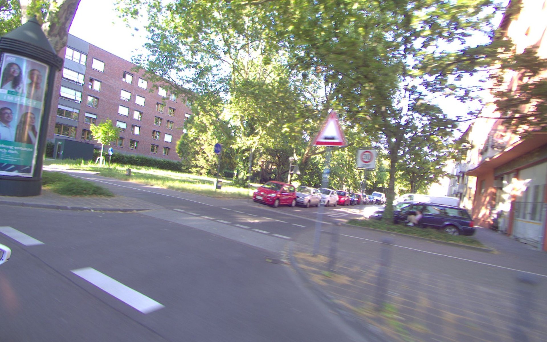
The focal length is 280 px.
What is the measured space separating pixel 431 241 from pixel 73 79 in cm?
5842

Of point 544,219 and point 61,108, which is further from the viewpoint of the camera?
point 61,108

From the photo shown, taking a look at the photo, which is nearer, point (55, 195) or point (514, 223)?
point (55, 195)

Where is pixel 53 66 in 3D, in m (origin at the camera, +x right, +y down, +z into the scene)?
(-7.02, -3.42, 8.91)

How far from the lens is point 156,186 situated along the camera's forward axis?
1860 cm

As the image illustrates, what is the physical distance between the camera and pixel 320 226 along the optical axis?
11560 millimetres

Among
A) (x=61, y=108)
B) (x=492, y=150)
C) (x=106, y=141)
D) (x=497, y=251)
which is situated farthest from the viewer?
(x=61, y=108)

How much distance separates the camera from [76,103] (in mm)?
49202

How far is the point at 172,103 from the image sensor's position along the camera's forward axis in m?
66.4

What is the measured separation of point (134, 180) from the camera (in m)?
20.1

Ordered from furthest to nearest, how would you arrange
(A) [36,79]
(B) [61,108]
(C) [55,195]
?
(B) [61,108]
(C) [55,195]
(A) [36,79]

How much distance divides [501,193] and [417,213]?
1257 centimetres

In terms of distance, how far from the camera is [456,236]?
11.4 m

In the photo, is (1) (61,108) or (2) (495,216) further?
(1) (61,108)

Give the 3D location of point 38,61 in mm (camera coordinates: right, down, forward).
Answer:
(-7155, -3397, 8520)

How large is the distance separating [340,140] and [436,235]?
797 cm

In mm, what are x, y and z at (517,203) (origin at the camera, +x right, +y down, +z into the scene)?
(13164, 1276, 15257)

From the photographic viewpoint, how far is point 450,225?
12.8m

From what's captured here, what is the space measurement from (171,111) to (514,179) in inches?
2545

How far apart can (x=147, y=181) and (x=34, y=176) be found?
11.1 metres

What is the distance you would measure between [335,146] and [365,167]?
7.17 m

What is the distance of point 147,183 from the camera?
19.4 metres

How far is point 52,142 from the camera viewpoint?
1839 inches
